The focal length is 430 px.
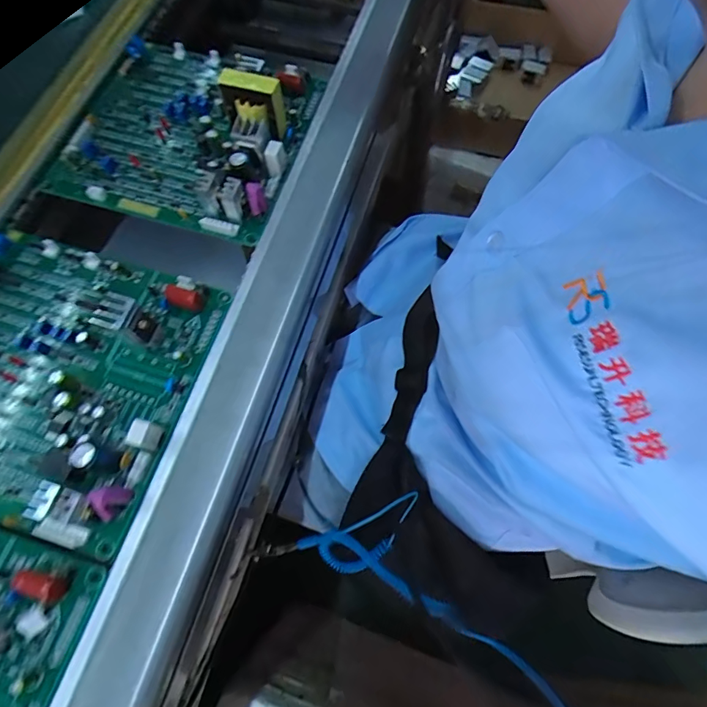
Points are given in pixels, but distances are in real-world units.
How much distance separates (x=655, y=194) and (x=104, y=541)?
32.1 cm

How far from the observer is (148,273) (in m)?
0.31

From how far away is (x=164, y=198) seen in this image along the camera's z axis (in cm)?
33.4

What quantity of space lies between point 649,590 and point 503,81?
75.6 centimetres

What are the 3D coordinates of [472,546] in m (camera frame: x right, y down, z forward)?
(0.103, 0.167, 0.373)

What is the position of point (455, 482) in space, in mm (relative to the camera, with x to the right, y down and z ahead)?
(82, 104, 347)

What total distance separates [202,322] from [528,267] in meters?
0.21

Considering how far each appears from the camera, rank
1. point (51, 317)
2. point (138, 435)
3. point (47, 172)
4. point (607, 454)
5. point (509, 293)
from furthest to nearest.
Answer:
point (47, 172) > point (51, 317) > point (138, 435) > point (509, 293) > point (607, 454)

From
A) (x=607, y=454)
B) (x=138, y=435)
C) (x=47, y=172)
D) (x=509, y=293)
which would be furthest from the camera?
(x=47, y=172)

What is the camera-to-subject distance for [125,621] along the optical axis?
0.23 metres

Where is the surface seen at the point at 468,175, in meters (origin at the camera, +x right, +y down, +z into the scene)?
(0.178, -0.274, 0.665)

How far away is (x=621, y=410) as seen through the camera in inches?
6.69

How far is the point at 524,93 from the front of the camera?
75.4cm

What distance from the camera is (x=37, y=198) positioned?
34.3 centimetres

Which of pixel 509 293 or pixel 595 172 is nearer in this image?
pixel 595 172

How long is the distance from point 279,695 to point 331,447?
0.876 feet

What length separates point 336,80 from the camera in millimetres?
369

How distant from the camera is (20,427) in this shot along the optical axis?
0.27m

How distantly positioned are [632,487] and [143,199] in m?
0.36

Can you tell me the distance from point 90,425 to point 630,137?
318 mm

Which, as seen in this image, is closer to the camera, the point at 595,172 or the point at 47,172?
the point at 595,172

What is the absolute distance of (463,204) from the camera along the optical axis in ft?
2.30

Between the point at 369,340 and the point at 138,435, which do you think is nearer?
the point at 138,435
